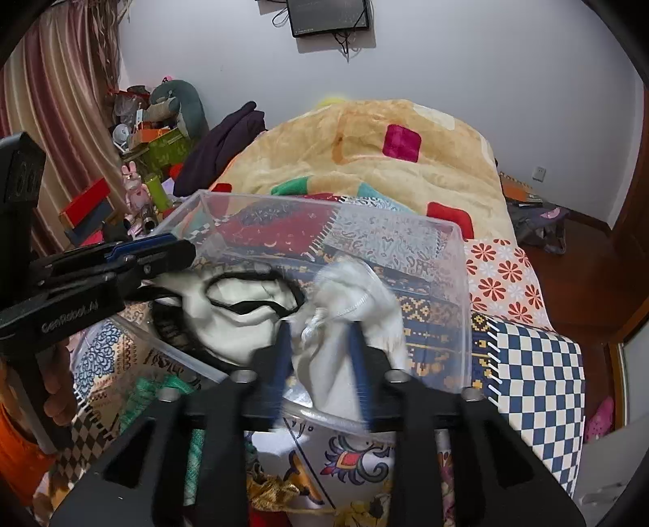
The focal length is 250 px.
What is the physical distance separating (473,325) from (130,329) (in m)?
0.267

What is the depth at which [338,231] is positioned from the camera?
0.221 metres

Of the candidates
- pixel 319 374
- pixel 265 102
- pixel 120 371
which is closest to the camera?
pixel 319 374

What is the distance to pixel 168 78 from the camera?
1.164 metres

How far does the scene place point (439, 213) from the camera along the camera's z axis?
1.287 ft

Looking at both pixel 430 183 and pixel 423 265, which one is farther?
pixel 430 183

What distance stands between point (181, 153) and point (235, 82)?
577 millimetres

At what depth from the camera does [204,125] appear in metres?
1.402

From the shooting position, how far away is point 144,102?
47.61 inches

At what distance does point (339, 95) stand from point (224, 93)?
2.443 ft

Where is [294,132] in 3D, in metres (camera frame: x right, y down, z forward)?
(-0.060, -0.357, 0.586)

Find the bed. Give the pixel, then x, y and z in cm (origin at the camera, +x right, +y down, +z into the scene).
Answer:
(517,290), at (26.7, 2.9, 25.6)

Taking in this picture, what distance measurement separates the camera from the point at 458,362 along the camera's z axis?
0.345 ft

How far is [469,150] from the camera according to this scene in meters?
0.479

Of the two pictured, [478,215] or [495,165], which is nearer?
[478,215]

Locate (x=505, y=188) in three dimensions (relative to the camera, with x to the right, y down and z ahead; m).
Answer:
(0.941, -0.404, 0.946)

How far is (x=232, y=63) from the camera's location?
3.506ft

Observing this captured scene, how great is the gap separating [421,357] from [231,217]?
0.224 metres
